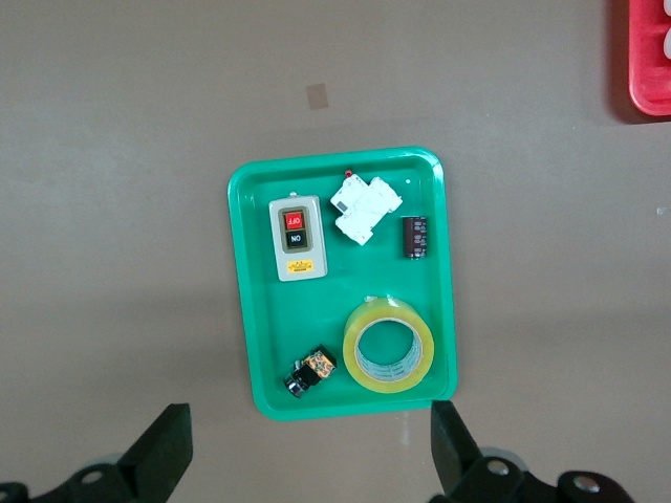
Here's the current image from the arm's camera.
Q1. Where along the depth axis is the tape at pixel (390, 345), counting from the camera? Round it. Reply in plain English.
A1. The z-distance from the camera to the tape at pixel (390, 345) is 54 cm.

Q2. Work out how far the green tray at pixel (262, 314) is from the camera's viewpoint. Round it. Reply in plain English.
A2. The green tray at pixel (262, 314) has a depth from the camera of 52 cm.

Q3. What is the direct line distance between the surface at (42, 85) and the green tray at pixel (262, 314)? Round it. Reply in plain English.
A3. distance from the surface at (42, 85) to the green tray at pixel (262, 314) is roughly 40 cm

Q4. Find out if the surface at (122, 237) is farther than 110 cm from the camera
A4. no

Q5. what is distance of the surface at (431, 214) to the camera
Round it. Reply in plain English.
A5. Along the camera's viewing axis, the surface at (431, 214) is 50 cm out.

